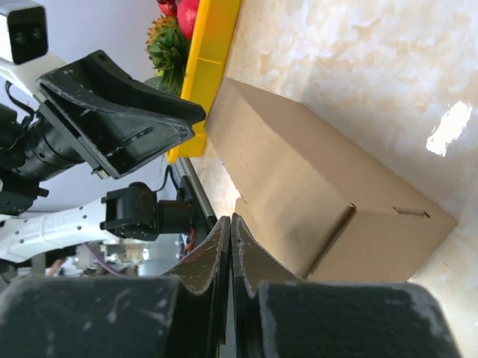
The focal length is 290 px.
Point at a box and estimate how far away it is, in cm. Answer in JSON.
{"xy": [324, 206], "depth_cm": 13.0}
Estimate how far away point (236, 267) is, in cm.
8.6
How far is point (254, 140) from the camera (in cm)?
19.0
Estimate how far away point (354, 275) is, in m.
0.151
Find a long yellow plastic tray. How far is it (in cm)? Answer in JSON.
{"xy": [214, 26], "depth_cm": 42.3}
